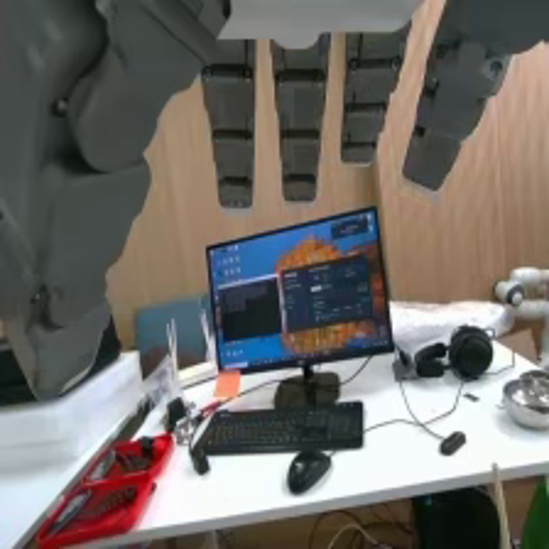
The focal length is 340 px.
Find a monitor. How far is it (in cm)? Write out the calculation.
Location: (305, 295)
Edges: (213, 309), (386, 286)
Size in the image = sqrt((386 - 213)**2 + (309 - 286)**2) = 175 px
Physical size ~ 54.0 cm
Depth = focal length * physical size / size in the image = 340 * 54.0 / 175 = 104.9 cm
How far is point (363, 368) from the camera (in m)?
1.135
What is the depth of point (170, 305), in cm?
264.1
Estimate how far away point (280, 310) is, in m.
1.049
